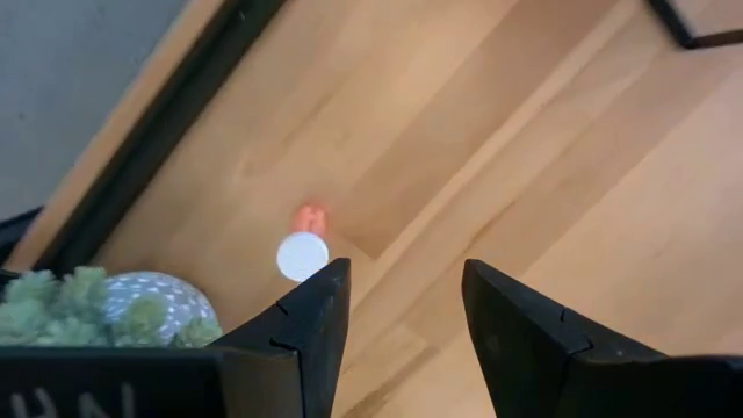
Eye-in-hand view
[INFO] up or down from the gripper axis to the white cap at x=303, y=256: down
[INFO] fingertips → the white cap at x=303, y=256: 0.095 m
